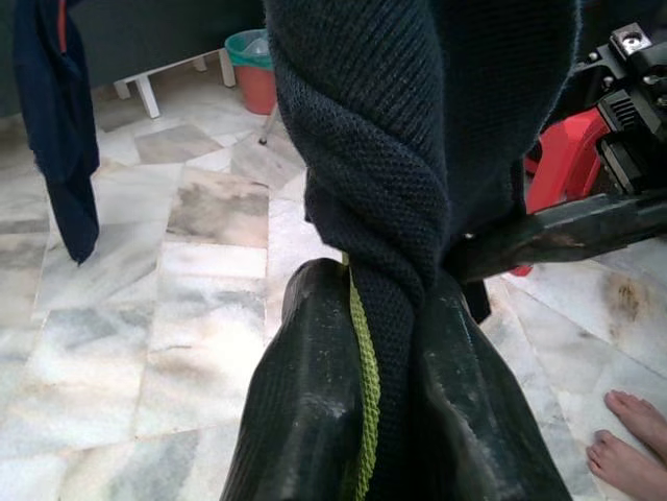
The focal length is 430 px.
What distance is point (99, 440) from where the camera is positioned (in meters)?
0.860

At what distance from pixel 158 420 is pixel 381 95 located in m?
0.990

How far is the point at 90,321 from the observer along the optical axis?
3.455ft

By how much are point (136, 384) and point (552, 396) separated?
93.1 cm

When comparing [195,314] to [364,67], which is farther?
[195,314]

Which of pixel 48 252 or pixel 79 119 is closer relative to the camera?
pixel 79 119

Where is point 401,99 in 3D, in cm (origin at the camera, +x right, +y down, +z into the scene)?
(1.0, -2.3, 6.4)

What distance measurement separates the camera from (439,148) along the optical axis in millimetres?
69

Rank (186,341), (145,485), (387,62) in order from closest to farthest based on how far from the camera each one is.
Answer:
(387,62) < (145,485) < (186,341)

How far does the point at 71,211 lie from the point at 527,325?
1.170 m

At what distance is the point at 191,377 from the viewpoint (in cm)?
95.2

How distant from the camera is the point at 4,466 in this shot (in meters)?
0.831

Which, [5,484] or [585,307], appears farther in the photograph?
[585,307]

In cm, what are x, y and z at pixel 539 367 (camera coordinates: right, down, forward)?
(46.7, 27.9, 98.1)

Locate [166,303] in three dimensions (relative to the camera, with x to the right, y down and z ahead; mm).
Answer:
(-448, 143, 1092)

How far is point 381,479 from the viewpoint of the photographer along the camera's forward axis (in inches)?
2.45

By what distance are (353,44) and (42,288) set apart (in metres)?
1.335

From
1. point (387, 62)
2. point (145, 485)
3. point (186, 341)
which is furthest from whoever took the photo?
point (186, 341)

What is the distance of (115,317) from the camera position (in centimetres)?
106.0

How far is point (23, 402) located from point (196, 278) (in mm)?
457

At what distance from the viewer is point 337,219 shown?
0.070m

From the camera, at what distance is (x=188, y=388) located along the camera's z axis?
36.75 inches

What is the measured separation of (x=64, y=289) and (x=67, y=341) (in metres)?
0.178
